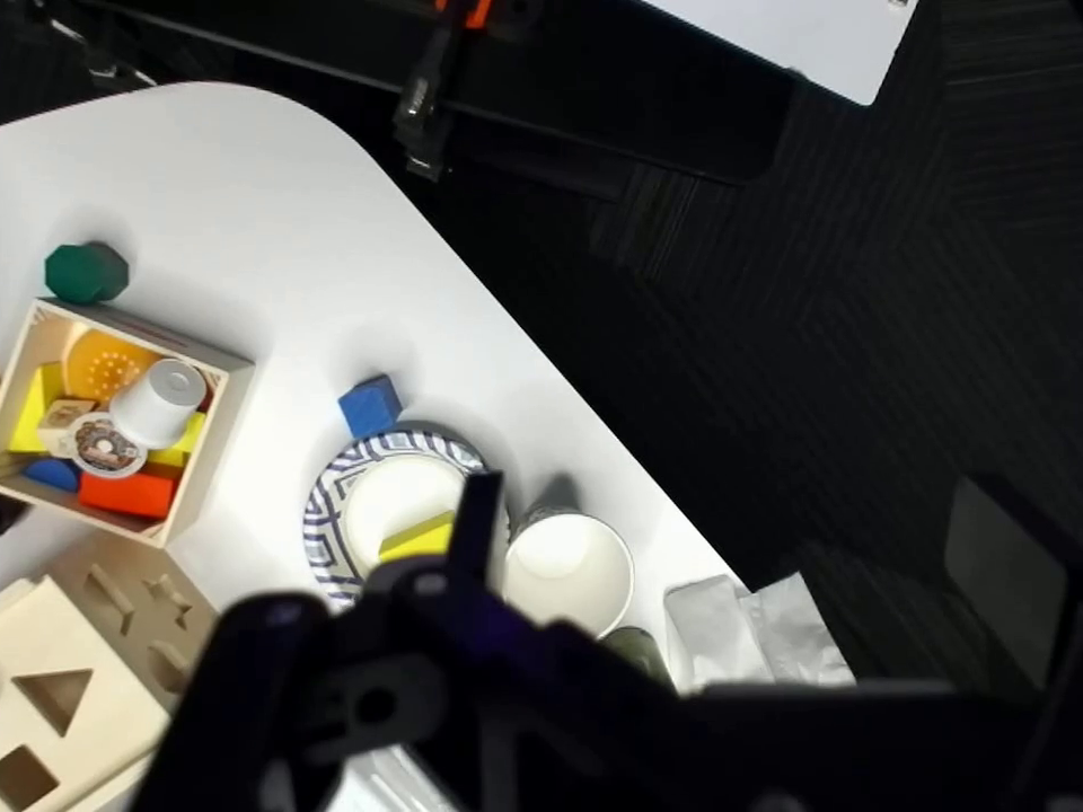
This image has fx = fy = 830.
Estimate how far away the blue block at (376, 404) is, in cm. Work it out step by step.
Real size ≈ 3.9 cm
Edge pixels: (345, 418), (396, 397)
Size in the image = √((396 − 345)² + (418 − 397)²) = 55 px
Distance = focal length × real size / size in the image = 830 × 3.9 / 55 = 58.9 cm
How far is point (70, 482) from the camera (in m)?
0.586
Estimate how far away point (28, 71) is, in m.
1.229
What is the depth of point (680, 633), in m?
0.647
